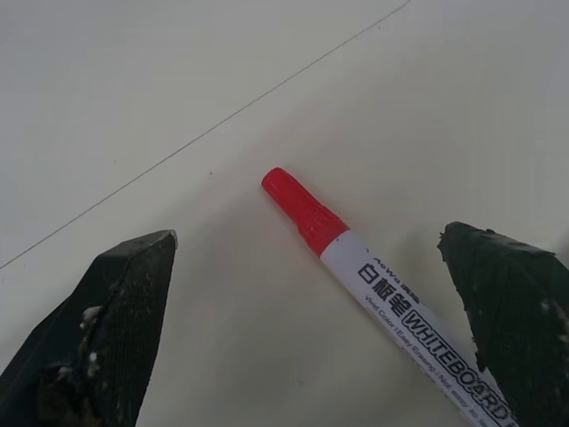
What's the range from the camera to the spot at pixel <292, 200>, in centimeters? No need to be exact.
14 cm
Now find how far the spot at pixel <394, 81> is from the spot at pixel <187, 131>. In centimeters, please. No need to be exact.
9 cm
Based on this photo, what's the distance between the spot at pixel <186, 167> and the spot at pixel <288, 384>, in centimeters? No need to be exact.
9 cm
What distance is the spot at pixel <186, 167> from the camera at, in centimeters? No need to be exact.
17 cm
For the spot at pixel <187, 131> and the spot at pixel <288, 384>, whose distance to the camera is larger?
the spot at pixel <187, 131>
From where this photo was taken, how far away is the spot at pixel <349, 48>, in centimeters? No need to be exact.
18 cm
